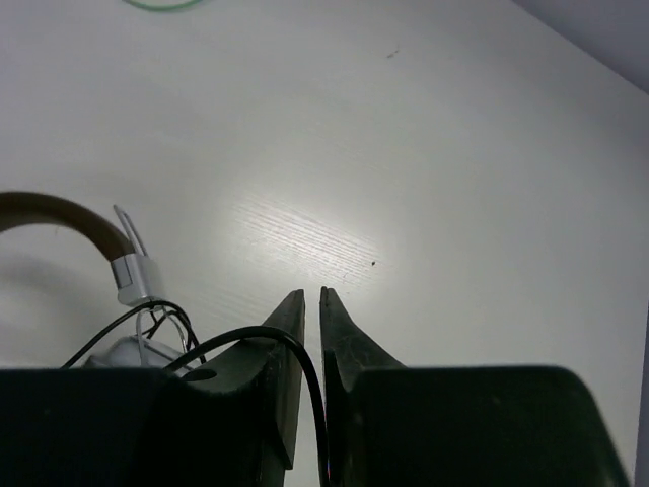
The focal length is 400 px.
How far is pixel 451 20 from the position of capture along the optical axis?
0.50 metres

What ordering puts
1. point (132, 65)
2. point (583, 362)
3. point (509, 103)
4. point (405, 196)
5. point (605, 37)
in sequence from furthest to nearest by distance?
point (605, 37) → point (509, 103) → point (583, 362) → point (405, 196) → point (132, 65)

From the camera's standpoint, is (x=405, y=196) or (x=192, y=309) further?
(x=405, y=196)

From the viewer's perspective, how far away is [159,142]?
1.166ft

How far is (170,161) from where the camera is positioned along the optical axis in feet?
1.17

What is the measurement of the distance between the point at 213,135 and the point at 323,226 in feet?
0.44

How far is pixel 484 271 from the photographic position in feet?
1.47

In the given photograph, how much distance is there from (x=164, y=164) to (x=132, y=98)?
0.07m

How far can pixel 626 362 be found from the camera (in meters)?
0.50

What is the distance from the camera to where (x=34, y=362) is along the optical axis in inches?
11.70

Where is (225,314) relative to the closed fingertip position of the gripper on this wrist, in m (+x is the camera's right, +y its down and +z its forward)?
(-0.083, 0.040, 0.200)

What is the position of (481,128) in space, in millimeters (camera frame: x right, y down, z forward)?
(188, -144, 486)

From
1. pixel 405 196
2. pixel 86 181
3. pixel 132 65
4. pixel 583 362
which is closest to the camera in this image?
pixel 86 181

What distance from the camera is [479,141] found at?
48.1 centimetres

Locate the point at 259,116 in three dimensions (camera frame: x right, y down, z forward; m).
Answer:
(-0.066, -0.127, 0.392)

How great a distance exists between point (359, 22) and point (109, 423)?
0.50 metres

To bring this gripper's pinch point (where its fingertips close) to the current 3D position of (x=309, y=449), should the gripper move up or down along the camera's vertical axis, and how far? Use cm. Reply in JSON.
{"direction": "down", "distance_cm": 16.0}

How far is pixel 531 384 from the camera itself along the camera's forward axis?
32mm

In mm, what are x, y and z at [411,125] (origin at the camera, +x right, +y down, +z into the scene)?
(96, -137, 452)

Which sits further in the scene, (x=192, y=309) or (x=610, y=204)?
(x=610, y=204)

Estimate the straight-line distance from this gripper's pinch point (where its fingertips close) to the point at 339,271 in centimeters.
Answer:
24.2

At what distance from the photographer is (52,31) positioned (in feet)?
1.12

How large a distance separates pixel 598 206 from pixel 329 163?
0.39 m

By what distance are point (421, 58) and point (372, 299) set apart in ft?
0.97

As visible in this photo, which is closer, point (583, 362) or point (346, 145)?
point (346, 145)

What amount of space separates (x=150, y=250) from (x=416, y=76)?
34.8cm

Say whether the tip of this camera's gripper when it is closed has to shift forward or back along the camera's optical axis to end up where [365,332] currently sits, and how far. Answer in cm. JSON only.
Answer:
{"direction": "back", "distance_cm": 4.9}
